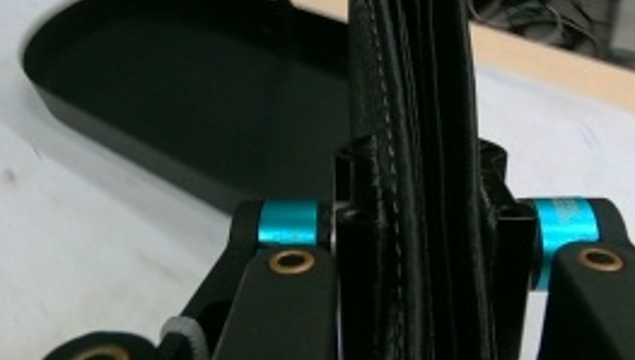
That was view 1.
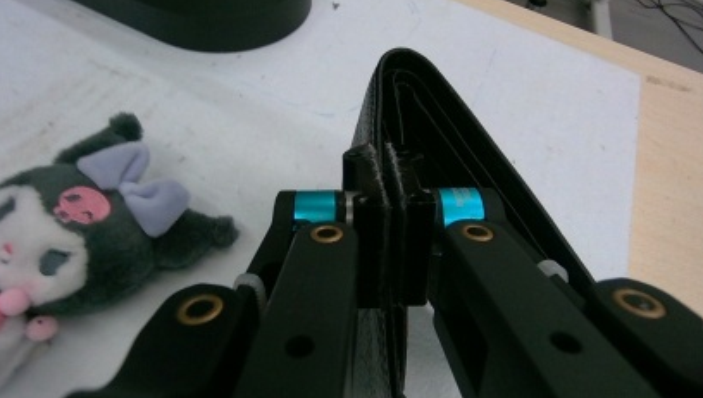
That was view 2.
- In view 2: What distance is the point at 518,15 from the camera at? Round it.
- 36 cm.
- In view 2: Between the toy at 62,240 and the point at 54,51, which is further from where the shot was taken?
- The point at 54,51.
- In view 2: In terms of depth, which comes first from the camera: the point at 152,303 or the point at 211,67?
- The point at 152,303.
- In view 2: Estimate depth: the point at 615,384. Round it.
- 5 cm.
